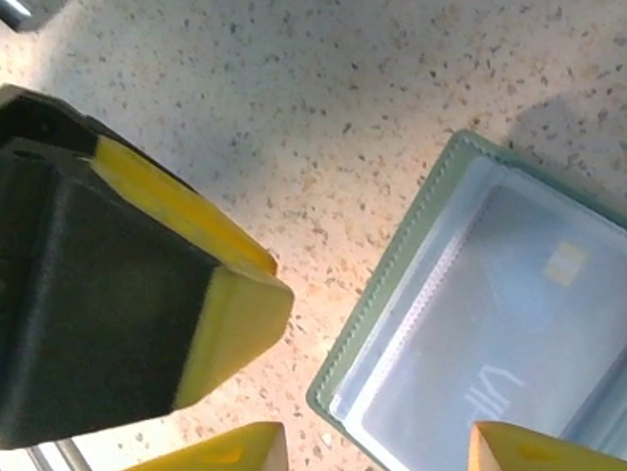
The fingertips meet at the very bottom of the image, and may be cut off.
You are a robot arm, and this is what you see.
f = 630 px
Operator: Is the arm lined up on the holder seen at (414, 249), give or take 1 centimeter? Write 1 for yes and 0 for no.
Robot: 0
